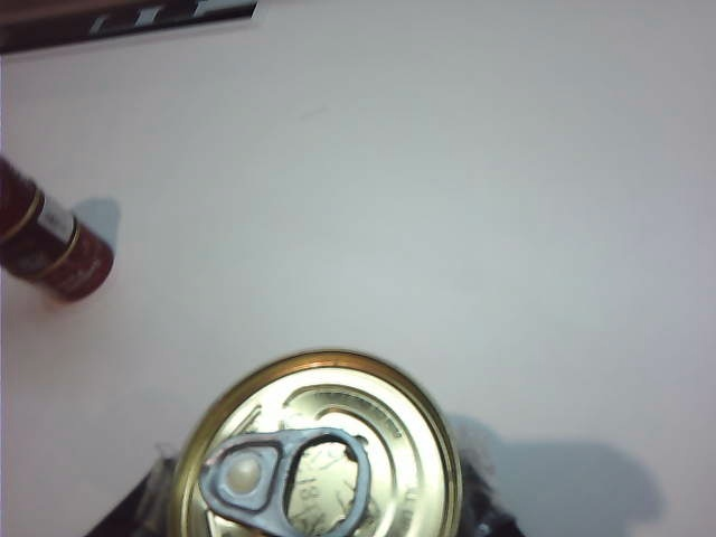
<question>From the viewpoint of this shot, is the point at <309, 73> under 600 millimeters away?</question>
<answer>Yes.</answer>
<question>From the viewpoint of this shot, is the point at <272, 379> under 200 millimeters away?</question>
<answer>Yes.</answer>
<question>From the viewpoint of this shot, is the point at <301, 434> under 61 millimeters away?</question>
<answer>No.</answer>
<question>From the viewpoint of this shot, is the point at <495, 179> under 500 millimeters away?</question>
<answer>Yes.</answer>
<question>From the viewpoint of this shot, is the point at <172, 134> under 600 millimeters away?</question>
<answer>Yes.</answer>
